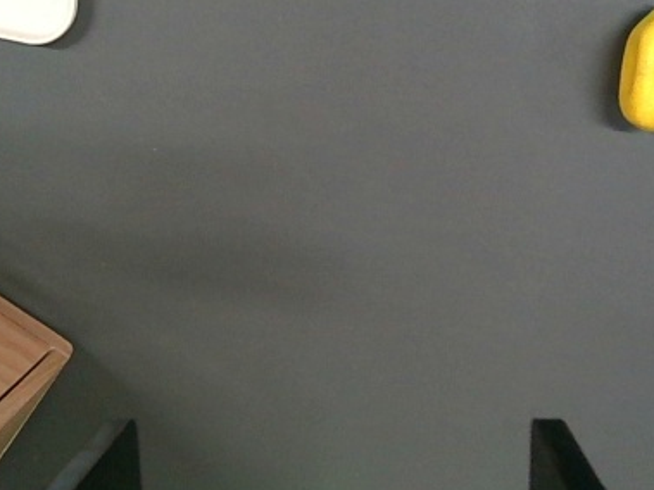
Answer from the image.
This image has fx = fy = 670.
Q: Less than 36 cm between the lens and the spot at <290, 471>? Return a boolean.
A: false
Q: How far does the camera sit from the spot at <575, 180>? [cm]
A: It's about 49.4 cm away.
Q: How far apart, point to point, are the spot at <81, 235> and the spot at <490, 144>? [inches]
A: Close to 13.2 in.
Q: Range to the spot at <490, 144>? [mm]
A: I'd estimate 491 mm.
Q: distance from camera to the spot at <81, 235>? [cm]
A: About 55.3 cm.
